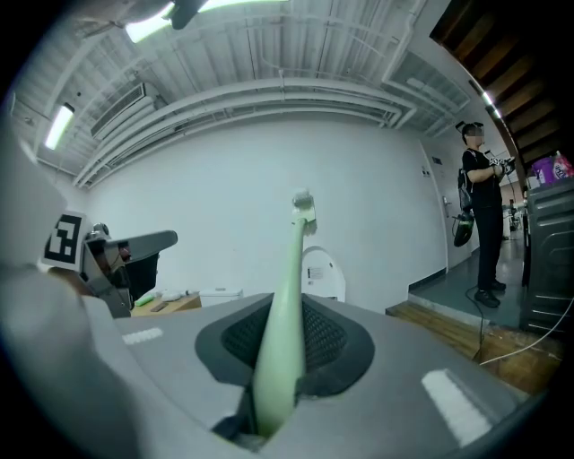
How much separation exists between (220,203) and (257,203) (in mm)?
383

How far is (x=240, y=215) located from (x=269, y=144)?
0.839 m

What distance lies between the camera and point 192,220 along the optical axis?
119.5 centimetres

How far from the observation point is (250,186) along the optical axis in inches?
49.67

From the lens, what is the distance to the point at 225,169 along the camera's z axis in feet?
4.206

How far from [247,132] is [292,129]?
527 mm

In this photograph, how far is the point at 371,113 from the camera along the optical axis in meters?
1.321

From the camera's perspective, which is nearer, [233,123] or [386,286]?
[386,286]

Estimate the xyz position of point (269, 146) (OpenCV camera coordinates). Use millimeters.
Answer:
(-217, -882, 1335)

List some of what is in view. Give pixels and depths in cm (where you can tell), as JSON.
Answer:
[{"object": "toilet", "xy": [325, 272], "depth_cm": 109.4}, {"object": "handle", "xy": [287, 273]}]

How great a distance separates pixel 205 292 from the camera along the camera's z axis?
3.084ft

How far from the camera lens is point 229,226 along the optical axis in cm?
120.4

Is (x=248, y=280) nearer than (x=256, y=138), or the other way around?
(x=248, y=280)

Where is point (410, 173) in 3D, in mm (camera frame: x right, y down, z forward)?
(1606, -719, 1368)

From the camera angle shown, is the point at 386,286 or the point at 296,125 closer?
the point at 386,286

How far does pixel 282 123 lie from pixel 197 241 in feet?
5.354

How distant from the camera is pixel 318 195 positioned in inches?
49.85

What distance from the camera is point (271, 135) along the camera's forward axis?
1357 millimetres
